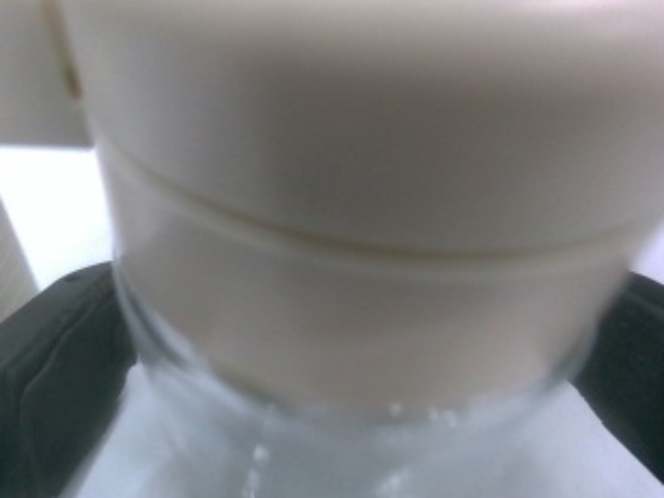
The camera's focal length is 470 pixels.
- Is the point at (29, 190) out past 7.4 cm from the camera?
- yes
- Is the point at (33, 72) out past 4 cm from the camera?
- yes
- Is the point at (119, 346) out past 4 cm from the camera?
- yes
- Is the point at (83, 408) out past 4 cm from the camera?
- yes
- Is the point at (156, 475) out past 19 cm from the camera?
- no
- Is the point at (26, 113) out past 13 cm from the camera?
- no
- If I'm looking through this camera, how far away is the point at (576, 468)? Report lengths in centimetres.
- ~12.7 cm
